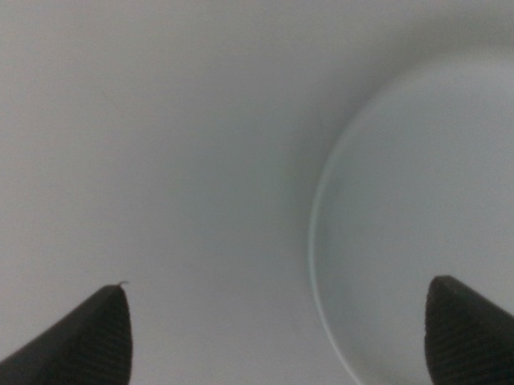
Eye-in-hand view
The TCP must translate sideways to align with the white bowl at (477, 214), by 4.3 inches to the right.
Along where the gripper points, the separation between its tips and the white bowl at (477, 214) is 5.4 inches.
